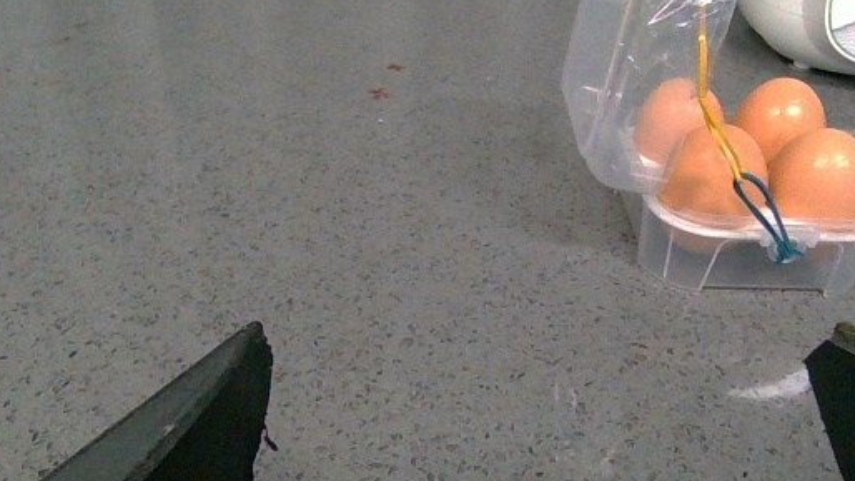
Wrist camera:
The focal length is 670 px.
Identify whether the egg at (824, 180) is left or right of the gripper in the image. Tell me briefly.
Right, no doubt.
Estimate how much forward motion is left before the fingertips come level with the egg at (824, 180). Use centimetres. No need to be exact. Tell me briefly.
The egg at (824, 180): 14 cm.
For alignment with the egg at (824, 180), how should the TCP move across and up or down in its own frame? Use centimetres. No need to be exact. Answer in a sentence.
Shift 12 cm to the right and 5 cm down.
